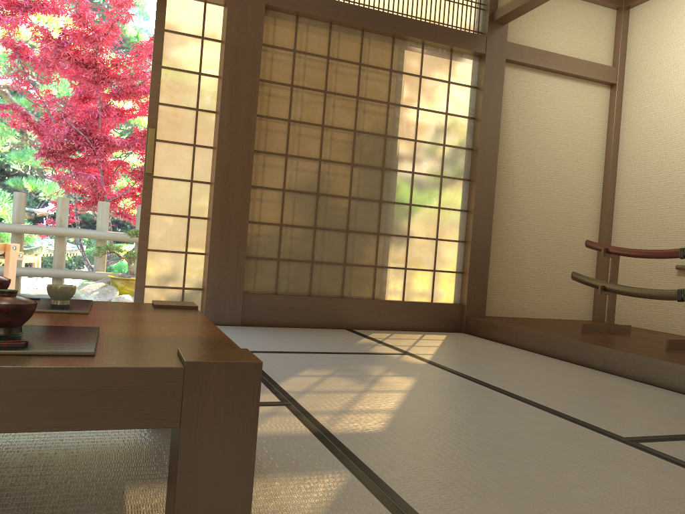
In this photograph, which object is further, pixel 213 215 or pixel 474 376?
pixel 213 215

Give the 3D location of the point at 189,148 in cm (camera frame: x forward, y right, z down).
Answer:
(412, -106, -76)

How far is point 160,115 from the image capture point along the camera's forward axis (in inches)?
159

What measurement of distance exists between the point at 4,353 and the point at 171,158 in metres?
3.30

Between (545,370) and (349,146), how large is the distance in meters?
2.15

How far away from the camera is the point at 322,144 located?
434 cm

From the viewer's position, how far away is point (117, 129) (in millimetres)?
9725

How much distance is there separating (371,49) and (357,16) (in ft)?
0.87

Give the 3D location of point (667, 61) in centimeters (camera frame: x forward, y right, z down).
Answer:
(481, 264, -159)

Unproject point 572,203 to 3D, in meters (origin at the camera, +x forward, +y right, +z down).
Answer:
(5.16, 2.00, -0.47)

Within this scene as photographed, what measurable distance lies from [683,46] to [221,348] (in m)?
4.96

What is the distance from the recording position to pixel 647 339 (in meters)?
4.00

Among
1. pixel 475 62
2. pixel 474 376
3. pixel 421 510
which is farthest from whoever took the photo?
pixel 475 62

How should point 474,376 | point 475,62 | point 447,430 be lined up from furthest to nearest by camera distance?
1. point 475,62
2. point 474,376
3. point 447,430

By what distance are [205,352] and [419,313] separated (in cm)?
367

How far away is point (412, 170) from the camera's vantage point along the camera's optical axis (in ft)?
15.2

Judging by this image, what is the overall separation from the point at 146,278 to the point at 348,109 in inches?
74.7

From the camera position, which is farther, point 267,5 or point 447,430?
point 267,5

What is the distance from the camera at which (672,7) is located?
15.8 ft

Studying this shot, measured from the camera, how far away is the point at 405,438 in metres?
1.81

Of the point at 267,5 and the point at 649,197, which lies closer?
the point at 267,5

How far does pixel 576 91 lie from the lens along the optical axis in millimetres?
5137

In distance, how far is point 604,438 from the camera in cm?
198
